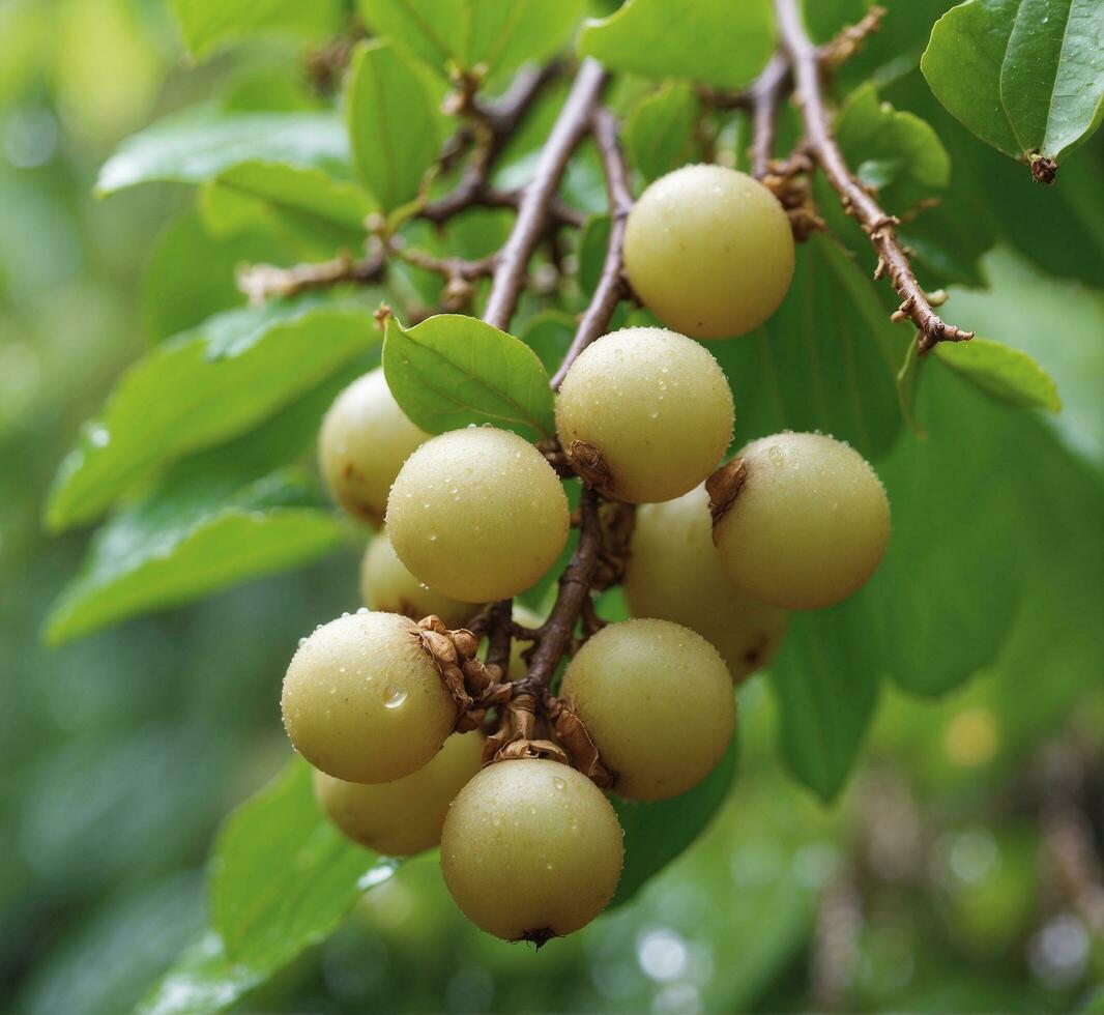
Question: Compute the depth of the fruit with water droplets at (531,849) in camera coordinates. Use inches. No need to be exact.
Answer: Roughly 9 inches.

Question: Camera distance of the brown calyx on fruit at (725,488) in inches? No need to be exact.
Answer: The depth is 10 inches.

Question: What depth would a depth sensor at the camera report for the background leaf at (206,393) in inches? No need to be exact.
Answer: The depth is 13 inches.

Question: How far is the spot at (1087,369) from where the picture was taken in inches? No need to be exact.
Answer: It's roughly 17 inches from the lens.

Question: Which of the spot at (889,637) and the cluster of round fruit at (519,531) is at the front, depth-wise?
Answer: The cluster of round fruit at (519,531) is the nearer one.

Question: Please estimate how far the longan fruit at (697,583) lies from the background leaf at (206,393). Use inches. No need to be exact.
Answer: Estimated: 4 inches.

